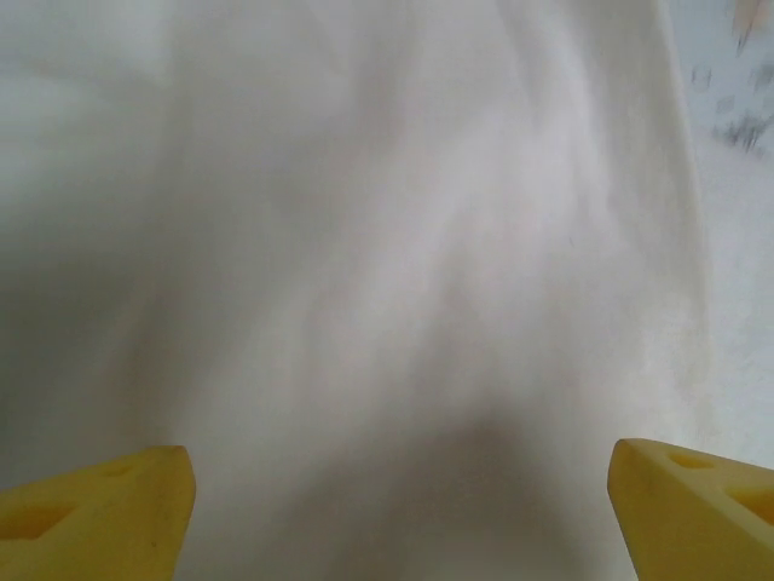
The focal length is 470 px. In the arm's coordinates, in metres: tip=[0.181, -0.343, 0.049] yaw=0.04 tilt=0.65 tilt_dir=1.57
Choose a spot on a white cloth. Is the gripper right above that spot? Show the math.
White cloth: at (367, 251)
Going straight down, the gripper lands at: (396, 443)
Offset right in the picture ≈ -0.007 m
Offset up in the picture ≈ 0.054 m
Picture right, in the arm's axes = (cos(yaw), sin(yaw)) = (cos(0.04), sin(0.04)) = (0.999, 0.040)
Picture up, in the arm's axes = (-sin(yaw), cos(yaw)) = (-0.040, 0.999)
Move = offset right × picture right + offset up × picture up = -0.007 × (0.999, 0.040) + 0.054 × (-0.040, 0.999) = (-0.009, 0.054) m
Target = tip + move = (0.181, -0.343) + (-0.009, 0.054) = (0.172, -0.289) m
Length of the move = √((-0.009)² + 0.054²) = 0.055 m
Lined up (within 0.02 m)? 0.055 ≥ 0.02, so no
